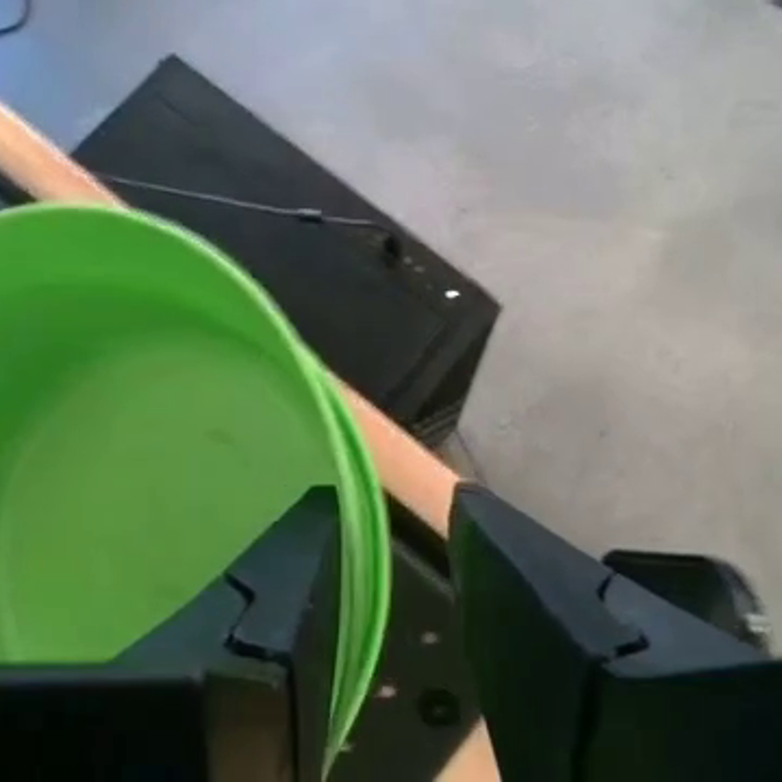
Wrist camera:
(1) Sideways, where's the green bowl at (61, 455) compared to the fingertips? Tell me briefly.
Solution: Around 0.072 m left.
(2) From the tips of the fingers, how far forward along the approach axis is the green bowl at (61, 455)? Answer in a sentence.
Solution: That'd be 0.047 m.
